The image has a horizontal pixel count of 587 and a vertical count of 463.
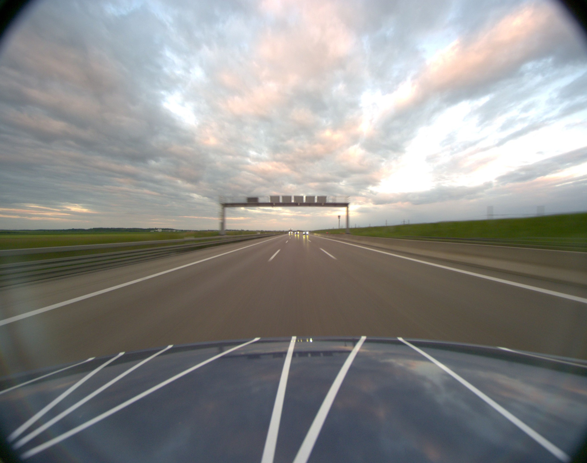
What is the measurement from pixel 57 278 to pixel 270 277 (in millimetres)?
7798

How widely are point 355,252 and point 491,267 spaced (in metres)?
7.99

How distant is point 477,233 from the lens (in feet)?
109

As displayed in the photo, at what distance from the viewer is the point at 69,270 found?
26.0 feet

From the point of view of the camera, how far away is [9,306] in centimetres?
511

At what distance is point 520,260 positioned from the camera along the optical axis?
21.1 feet

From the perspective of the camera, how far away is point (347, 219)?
32011mm

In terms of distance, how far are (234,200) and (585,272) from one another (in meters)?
32.9

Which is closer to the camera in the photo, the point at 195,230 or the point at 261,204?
the point at 195,230

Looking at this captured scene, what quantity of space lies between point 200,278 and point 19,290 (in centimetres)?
528

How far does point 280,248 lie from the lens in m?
19.7

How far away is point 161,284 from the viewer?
22.7ft

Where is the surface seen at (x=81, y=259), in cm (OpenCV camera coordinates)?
(-913, 110, 882)

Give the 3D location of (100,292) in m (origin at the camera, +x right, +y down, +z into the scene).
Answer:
(-5.73, 1.75, 6.10)

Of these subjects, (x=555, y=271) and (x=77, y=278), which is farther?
(x=77, y=278)

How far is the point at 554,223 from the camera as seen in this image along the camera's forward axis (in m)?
25.2

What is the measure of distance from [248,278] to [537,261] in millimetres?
8882

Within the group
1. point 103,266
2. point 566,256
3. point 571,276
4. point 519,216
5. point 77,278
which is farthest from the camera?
point 519,216

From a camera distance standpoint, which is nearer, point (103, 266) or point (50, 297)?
point (50, 297)

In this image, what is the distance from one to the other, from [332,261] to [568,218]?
33471 mm

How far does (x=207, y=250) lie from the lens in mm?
19684

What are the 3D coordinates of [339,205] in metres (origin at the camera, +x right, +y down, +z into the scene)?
(7.02, -4.36, 32.06)

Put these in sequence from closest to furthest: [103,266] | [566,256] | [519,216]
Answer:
1. [566,256]
2. [103,266]
3. [519,216]
